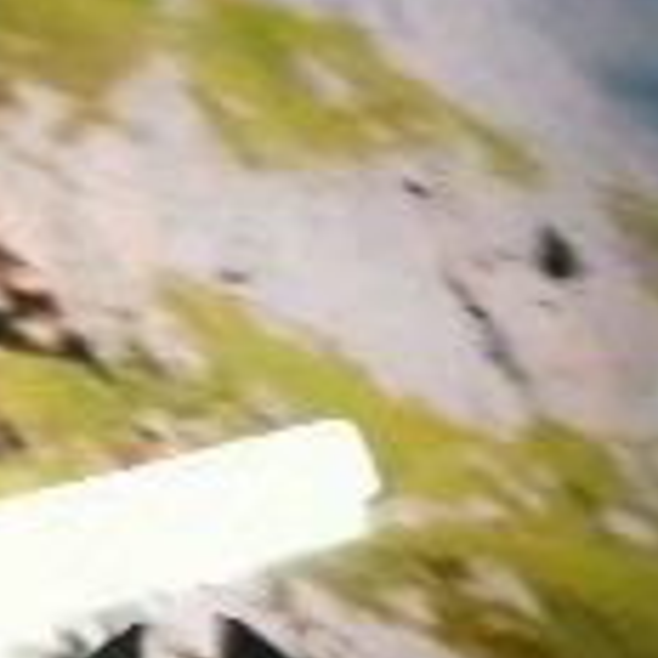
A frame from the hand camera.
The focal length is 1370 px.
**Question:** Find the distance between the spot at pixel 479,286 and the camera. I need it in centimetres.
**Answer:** approx. 58.9 cm

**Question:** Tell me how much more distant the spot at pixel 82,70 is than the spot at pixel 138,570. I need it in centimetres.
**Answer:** approx. 7.4 cm

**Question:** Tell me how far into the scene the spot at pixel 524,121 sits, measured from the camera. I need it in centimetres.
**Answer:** approx. 63.6 cm

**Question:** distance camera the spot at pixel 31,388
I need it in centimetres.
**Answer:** approx. 48.3 cm

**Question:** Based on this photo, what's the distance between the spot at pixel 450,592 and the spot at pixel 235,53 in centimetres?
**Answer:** approx. 24.0 cm

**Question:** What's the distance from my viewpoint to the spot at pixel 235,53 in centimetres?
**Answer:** approx. 58.4 cm

